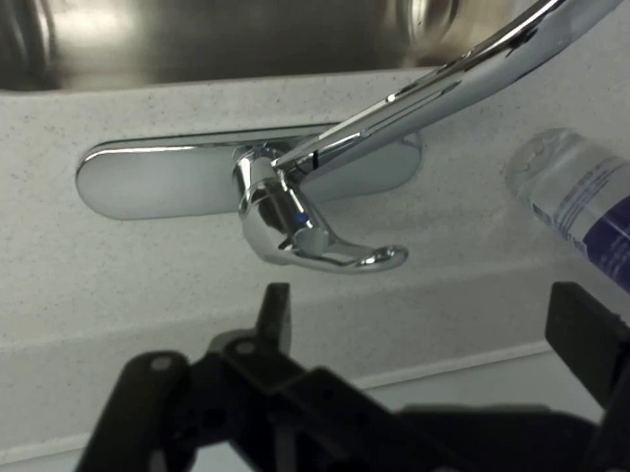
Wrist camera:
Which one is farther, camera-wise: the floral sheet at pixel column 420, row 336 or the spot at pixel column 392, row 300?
Not in this picture.

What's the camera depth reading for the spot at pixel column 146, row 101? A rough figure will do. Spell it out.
Three hundred twenty-three millimetres.

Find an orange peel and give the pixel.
Not in frame.

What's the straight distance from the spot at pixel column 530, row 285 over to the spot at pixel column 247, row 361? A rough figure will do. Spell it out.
Four hundred twenty-five millimetres.

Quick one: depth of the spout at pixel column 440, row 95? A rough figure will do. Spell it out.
Two hundred forty-two millimetres.

